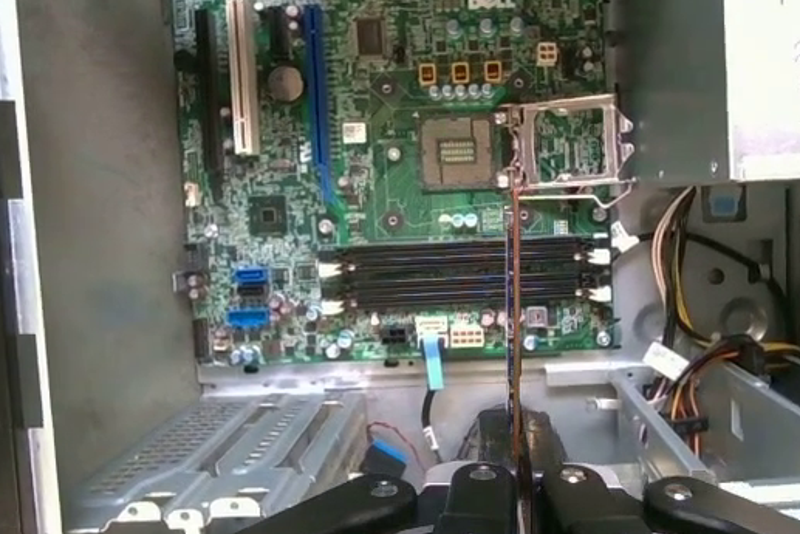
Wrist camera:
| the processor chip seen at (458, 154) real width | 4.2 cm. |
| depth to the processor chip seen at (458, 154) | 34.9 cm. |
